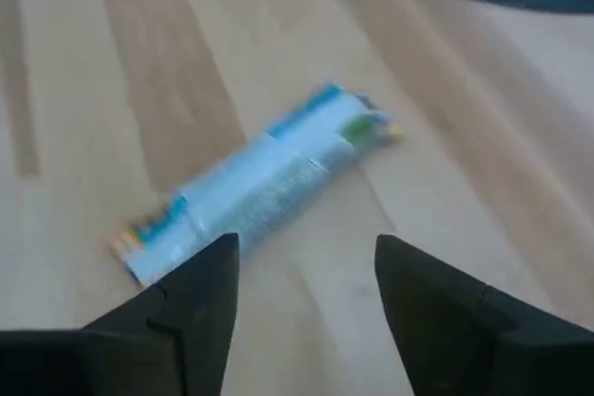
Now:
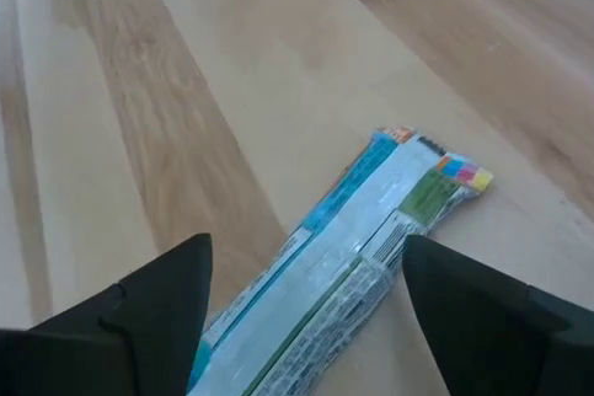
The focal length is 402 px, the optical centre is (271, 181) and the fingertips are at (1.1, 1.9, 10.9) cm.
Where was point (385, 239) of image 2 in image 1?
[326, 149]
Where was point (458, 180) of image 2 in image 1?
[381, 126]
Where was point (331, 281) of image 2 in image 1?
[285, 168]
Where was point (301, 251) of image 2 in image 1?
[266, 147]
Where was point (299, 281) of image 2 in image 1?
[261, 164]
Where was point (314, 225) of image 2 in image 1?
[274, 132]
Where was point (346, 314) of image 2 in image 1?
[293, 190]
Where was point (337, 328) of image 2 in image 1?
[285, 199]
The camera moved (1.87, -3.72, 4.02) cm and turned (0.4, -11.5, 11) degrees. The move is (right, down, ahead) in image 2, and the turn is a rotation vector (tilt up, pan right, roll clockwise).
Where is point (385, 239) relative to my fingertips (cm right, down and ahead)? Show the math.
In image 1: (326, 149)
Lens distortion: small
With the camera's turn undone = (326, 149) rotated by (-0.4, 11.5, -11) degrees = (404, 132)
Parallax in y = 132 − 239 = -107 px
Pixels from centre = 132 − 181 = -49 px
Depth = (focal length × move down − pixels from centre × move ahead) / parallax = (402 × (-3.72) − (-49) × 4.02) / (-107) = (-1495.44 − (-196.98)) / (-107) = -1298.46 / (-107) = 12.1 cm
Right of the camera = (x − centre x) × depth / focal length = (385 − 271) × 12.1 / 402 = 3.4 cm
Down from the camera = (y − centre y) × depth / focal length = (239 − 181) × 12.1 / 402 = 1.7 cm
Offset = (right, down, depth) − fingertips = (3.4, 1.7, 12.1) − (1.1, 1.9, 10.9) = (2.3, -0.2, 1.2) cm
Between the fingers? maybe
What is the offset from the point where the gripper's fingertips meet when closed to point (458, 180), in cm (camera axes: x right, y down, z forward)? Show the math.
In image 1: (381, 126)
Lens distortion: small
With the camera's turn undone = (381, 126) rotated by (-0.4, 11.5, -11) degrees = (460, 95)
Parallax in y = 95 − 180 = -85 px
Pixels from centre = 95 − 181 = -86 px
Depth = (focal length × move down − pixels from centre × move ahead) / parallax = (402 × (-3.72) − (-86) × 4.02) / (-85) = (-1495.44 − (-345.72)) / (-85) = -1149.72 / (-85) = 13.5 cm
Right of the camera = (x − centre x) × depth / focal length = (458 − 271) × 13.5 / 402 = 6.3 cm
Down from the camera = (y − centre y) × depth / focal length = (180 − 181) × 13.5 / 402 = 0.0 cm
Offset = (right, down, depth) − fingertips = (6.3, 0.0, 13.5) − (1.1, 1.9, 10.9) = (5.2, -1.9, 2.6) cm
Between the fingers? no
